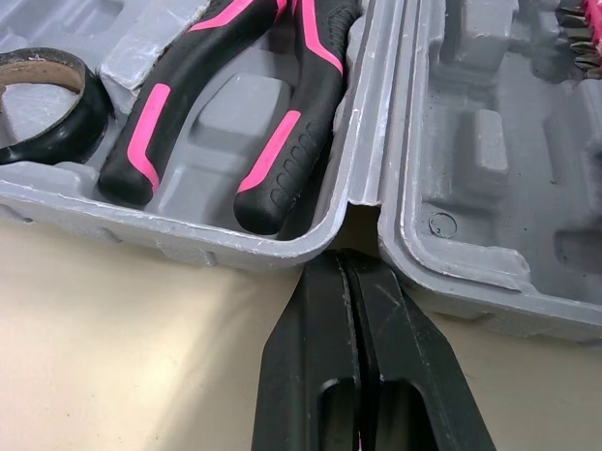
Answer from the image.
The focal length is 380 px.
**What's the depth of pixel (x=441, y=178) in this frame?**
I'd estimate 10.2 cm.

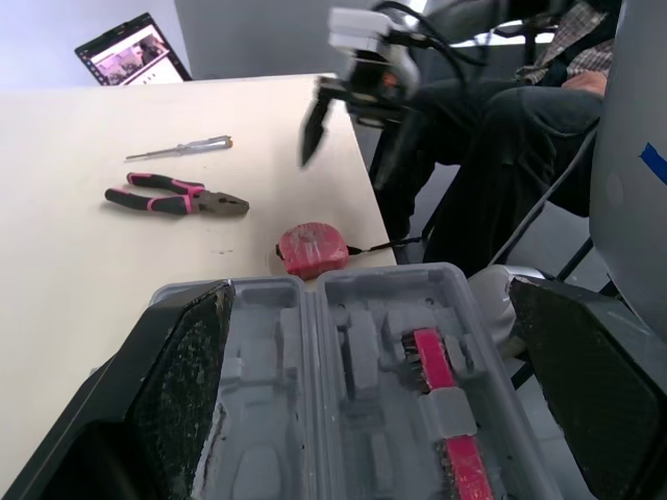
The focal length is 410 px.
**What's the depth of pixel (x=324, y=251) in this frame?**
I'd estimate 34.5 cm.

